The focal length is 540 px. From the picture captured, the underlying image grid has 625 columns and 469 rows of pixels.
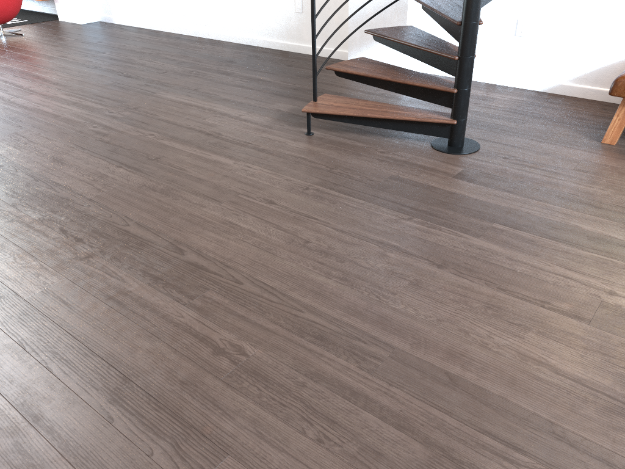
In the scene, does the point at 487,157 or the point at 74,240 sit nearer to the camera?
the point at 74,240

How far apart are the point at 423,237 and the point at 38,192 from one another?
2100 mm

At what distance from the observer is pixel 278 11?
18.8ft

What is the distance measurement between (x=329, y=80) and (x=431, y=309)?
322cm

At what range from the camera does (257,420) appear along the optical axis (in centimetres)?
161

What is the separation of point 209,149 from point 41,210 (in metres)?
1.08

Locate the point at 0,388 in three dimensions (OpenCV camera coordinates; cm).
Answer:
(-101, 50, 175)

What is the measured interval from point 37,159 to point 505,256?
111 inches

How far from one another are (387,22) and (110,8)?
15.4 feet

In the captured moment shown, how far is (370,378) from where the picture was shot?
1.75m

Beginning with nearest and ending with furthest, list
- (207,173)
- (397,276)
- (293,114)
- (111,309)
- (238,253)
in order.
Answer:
(111,309)
(397,276)
(238,253)
(207,173)
(293,114)

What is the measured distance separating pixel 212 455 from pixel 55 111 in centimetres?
358

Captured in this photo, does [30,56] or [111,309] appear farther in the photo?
[30,56]

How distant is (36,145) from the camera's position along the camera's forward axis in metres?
3.61

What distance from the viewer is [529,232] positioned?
2.50m

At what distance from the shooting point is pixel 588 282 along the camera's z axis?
216 cm

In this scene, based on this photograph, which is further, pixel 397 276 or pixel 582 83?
pixel 582 83

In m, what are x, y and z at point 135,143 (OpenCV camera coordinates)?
(-1.18, -0.61, 3.60)

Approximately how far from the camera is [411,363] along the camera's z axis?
5.91 ft

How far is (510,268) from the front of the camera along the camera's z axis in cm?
226

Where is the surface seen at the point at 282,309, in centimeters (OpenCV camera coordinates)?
(-11, 28, 206)

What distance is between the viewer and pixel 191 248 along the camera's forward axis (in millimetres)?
2453

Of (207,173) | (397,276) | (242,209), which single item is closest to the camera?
(397,276)
